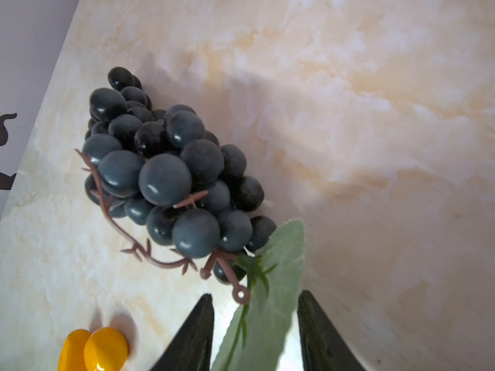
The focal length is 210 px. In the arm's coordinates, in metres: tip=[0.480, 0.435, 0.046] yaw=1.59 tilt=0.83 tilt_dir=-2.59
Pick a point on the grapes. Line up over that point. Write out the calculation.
Grapes: pixel (170, 172)
Going straight down, the gripper lands at: (274, 290)
Gap right in the image ≈ -0.012 m
Gap up in the image ≈ 0.049 m
Image right, in the arm's axes = (cos(yaw), sin(yaw)) = (cos(1.59), sin(1.59)) = (-0.019, 1.000)
Image up, in the arm's axes = (-sin(yaw), cos(yaw)) = (-1.000, -0.019)
Move = gap right · image right + gap up · image up = -0.012 · (-0.019, 1.000) + 0.049 · (-1.000, -0.019) = (-0.049, -0.013) m
Goal = tip + move = (0.480, 0.435) + (-0.049, -0.013) = (0.431, 0.422) m
Distance to move = √((-0.049)² + (-0.013)²) = 0.051 m
Lined up before moving (within 0.02 m)? 0.051 ≥ 0.02, so no
